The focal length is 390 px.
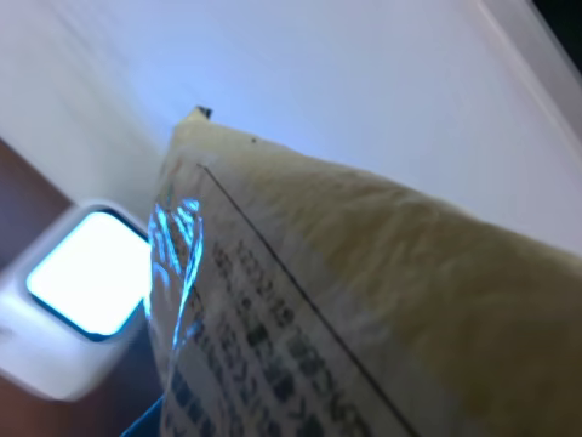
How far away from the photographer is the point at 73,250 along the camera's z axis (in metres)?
0.271

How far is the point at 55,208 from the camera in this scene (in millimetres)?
363

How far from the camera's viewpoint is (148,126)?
331mm

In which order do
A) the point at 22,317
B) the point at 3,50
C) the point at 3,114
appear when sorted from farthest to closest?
1. the point at 3,114
2. the point at 3,50
3. the point at 22,317

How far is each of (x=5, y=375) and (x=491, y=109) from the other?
42.9cm

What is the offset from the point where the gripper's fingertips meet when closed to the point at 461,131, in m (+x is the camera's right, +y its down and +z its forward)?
(0.149, -0.109, 0.246)

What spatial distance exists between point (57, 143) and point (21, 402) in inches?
8.35

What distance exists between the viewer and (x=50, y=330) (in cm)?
25.2

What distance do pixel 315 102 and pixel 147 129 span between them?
0.145 m

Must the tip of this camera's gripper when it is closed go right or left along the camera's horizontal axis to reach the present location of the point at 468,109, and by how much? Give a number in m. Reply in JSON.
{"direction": "right", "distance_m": 0.152}

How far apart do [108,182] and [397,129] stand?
0.266 meters

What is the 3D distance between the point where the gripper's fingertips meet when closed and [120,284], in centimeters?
22.4

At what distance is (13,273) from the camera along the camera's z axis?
0.831 ft

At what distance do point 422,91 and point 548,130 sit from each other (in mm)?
122

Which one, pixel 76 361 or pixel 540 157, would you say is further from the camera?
pixel 540 157

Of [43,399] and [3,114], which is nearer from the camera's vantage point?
[43,399]

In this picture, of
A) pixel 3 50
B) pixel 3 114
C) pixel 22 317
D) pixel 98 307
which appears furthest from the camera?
pixel 3 114

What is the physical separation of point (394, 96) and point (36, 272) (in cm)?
29.7

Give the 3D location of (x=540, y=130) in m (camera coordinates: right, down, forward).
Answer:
(0.216, -0.076, 0.345)

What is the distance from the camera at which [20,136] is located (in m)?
0.349

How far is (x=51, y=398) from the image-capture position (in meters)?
0.281

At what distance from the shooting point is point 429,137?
342mm

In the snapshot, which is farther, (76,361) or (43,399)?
(43,399)

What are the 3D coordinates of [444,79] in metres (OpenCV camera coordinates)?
(0.124, -0.113, 0.320)

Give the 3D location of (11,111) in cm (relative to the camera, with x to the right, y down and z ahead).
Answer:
(-24.6, -9.4, 33.6)

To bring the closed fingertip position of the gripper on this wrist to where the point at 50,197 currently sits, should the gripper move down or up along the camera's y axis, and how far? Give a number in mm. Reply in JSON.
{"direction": "up", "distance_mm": 55}

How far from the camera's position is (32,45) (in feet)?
0.992
